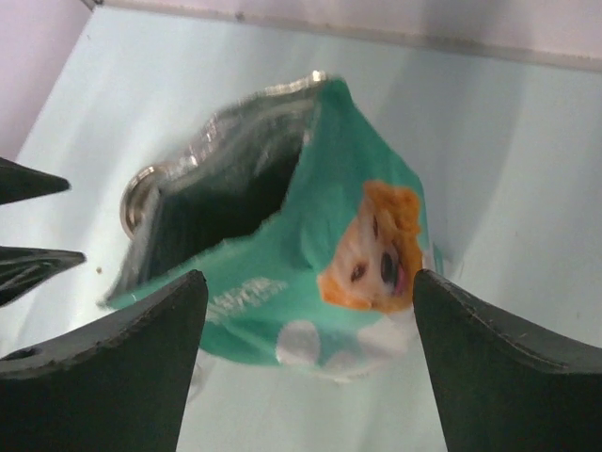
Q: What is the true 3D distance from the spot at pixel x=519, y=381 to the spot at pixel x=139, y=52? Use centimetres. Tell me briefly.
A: Approximately 89.2 cm.
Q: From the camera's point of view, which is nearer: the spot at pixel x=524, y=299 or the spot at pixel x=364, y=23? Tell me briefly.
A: Should be the spot at pixel x=524, y=299.
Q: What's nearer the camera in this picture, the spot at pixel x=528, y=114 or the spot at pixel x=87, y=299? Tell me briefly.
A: The spot at pixel x=528, y=114 is in front.
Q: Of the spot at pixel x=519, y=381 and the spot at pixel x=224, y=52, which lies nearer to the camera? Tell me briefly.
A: The spot at pixel x=519, y=381 is nearer.
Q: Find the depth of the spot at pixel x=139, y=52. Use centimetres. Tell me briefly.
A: It's 80.1 cm away.
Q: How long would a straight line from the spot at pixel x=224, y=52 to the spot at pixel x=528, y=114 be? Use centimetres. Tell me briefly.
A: I get 51.6 cm.
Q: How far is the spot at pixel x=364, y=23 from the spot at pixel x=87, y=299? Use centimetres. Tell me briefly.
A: Roughly 64.7 cm.
